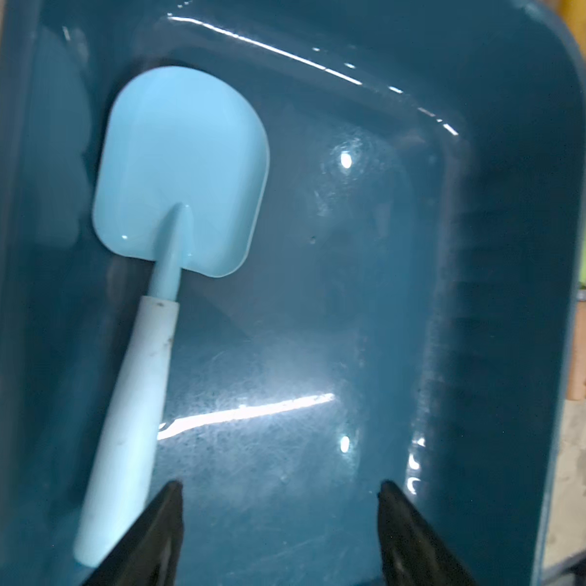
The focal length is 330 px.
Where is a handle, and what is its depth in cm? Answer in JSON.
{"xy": [119, 483], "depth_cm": 12.9}
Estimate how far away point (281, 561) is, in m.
0.204
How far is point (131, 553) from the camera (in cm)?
6.6
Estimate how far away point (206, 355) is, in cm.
17.1
